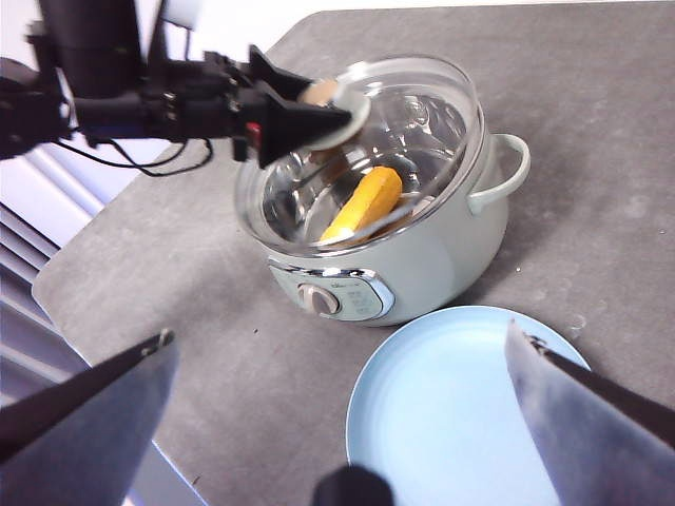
In three-dimensional space, how far apart are point (213, 232) and point (589, 73)? -> approximately 20.8 inches
Along the viewing direction, how far away is point (194, 448)? -> approximately 18.7 inches
Can you tell how far point (531, 430) is from the camera? -> approximately 4.5 inches
What distance separates point (507, 112) from the camera? -> approximately 23.2 inches
Please tell me the depth of point (230, 109) as seen from the camera. -> approximately 14.4 inches
Could you estimate how far point (213, 232) is from the camera? -> approximately 26.9 inches
Point (507, 112) to point (230, 109), how far? -> approximately 14.6 inches
depth of point (589, 73) relative to point (98, 78), how much more -> approximately 9.4 inches
